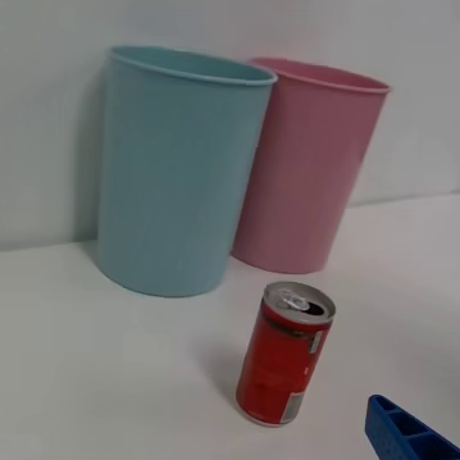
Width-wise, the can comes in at 48 mm.
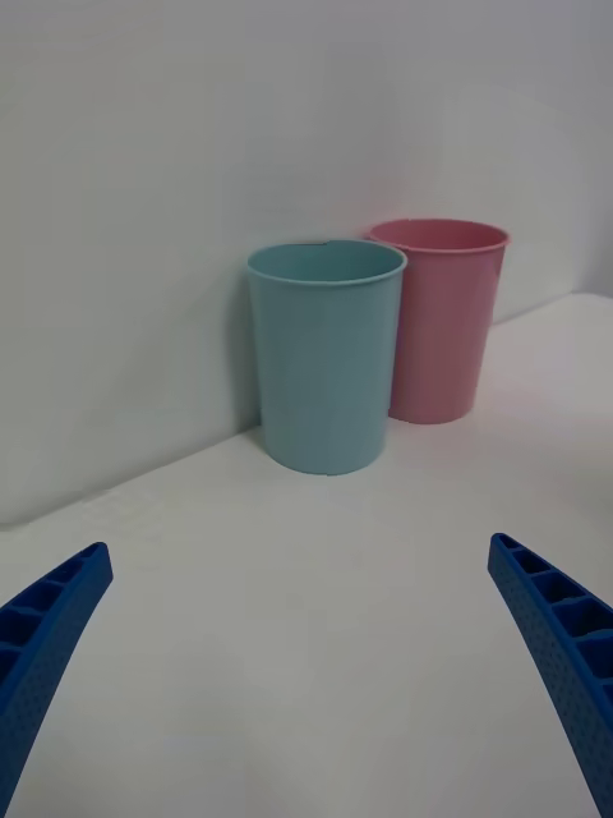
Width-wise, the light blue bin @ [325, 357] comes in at 145 mm.
